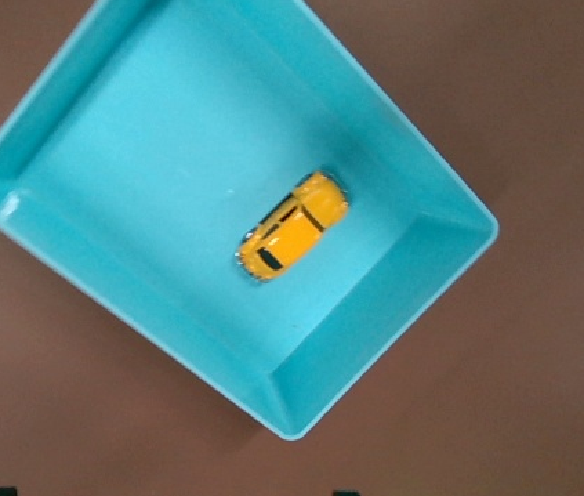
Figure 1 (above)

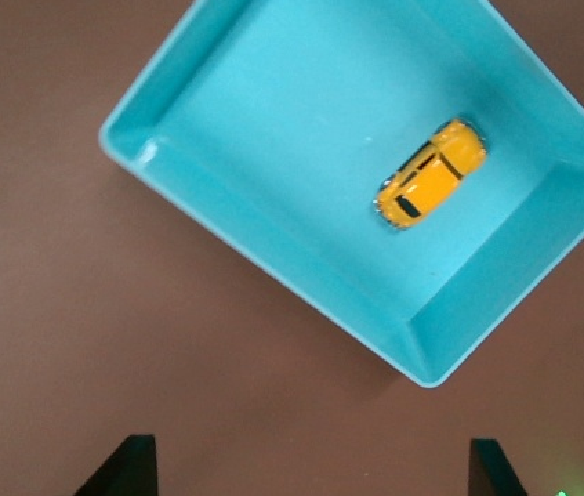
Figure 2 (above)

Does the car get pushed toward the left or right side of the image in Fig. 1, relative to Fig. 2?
left
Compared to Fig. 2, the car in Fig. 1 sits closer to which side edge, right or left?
left
